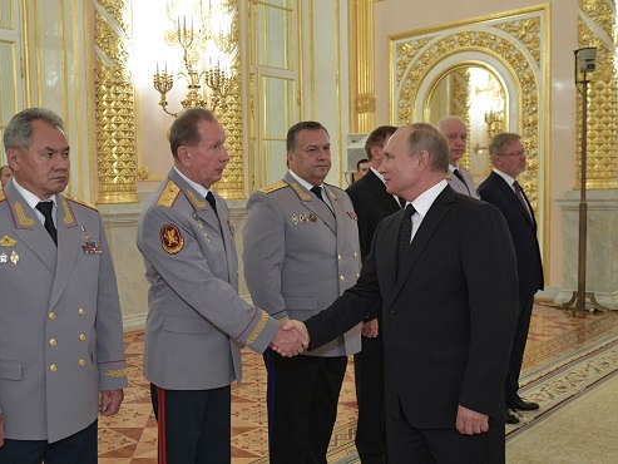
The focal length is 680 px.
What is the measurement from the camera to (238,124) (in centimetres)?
747

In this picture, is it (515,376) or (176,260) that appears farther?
(515,376)

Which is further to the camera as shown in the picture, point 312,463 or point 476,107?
point 476,107

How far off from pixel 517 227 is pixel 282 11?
18.8ft

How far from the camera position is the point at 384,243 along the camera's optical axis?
2.22m

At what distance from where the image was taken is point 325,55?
356 inches

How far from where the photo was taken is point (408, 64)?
904 centimetres

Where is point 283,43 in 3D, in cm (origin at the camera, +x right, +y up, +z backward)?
(-32, 242, -870)

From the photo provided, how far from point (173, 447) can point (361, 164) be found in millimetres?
2391

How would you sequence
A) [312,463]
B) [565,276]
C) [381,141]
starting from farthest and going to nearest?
1. [565,276]
2. [381,141]
3. [312,463]

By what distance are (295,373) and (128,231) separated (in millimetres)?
4106

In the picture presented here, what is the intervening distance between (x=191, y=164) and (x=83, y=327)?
66 cm

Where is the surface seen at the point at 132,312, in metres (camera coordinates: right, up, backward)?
(-1.67, -0.77, -6.40)

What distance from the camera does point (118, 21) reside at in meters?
6.39

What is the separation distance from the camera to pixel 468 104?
8.71 m

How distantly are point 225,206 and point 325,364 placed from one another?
2.47 ft

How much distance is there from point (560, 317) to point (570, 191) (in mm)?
1543

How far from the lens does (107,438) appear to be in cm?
369

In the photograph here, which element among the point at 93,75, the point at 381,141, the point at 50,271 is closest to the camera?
the point at 50,271

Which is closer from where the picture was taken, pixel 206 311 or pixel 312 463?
pixel 206 311

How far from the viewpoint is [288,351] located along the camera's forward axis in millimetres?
2390

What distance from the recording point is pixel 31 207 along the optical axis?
1930 mm

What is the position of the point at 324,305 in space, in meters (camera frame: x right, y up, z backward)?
(0.06, -0.30, -2.76)
